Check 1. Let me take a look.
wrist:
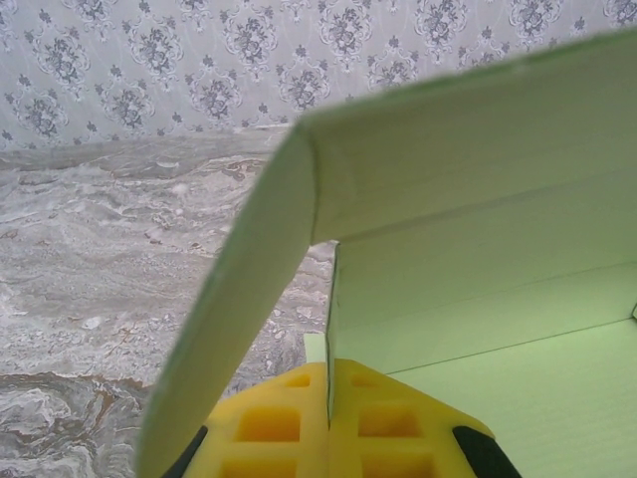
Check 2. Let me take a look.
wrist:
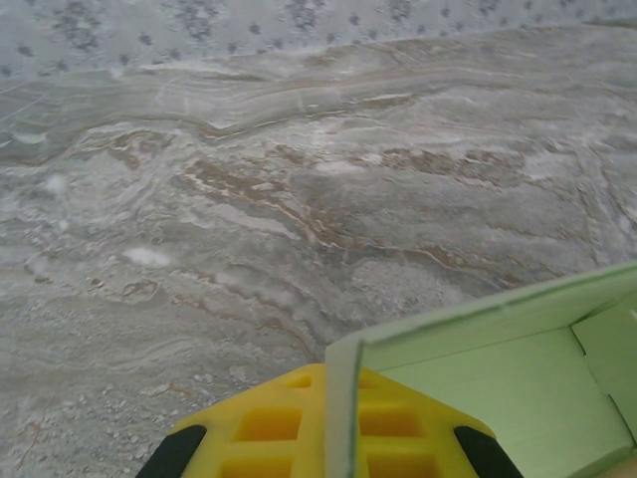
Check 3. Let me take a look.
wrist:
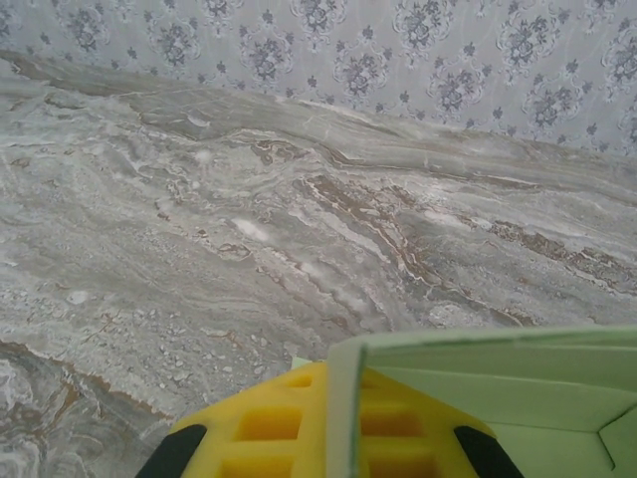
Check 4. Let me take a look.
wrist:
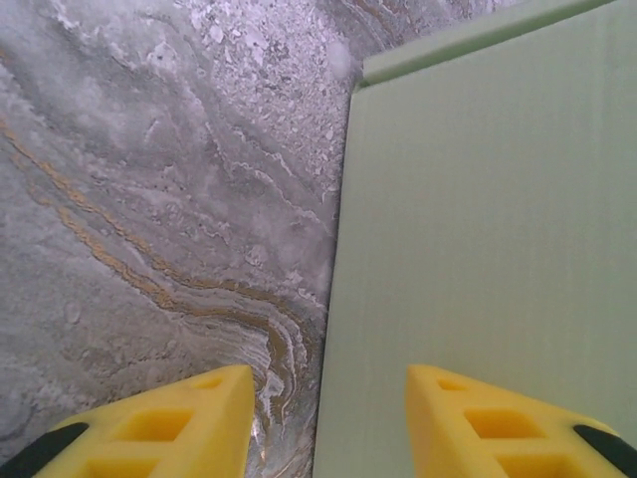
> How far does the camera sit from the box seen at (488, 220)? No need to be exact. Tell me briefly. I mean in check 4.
Roughly 0.10 metres from the viewpoint.
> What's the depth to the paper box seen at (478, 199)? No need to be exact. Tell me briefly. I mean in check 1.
0.07 metres or so.
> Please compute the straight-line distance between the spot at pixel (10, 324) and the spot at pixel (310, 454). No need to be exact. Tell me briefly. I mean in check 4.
My estimate is 0.09 metres.
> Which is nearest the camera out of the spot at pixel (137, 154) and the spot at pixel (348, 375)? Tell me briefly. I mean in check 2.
The spot at pixel (348, 375) sits closer.
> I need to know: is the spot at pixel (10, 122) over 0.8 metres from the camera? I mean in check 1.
No
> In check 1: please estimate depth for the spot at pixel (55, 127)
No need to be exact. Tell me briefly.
0.52 metres or so.
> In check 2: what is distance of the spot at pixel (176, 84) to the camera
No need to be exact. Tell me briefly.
That's 0.39 metres.
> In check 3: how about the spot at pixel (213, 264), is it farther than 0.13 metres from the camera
Yes
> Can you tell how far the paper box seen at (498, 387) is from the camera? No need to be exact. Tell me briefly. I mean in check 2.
Roughly 0.20 metres.
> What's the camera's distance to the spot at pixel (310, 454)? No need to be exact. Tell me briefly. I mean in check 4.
It's 0.12 metres away.
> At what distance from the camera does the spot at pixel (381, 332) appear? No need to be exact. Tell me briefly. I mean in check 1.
About 0.13 metres.
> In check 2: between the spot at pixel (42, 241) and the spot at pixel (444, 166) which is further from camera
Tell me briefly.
It's the spot at pixel (444, 166).
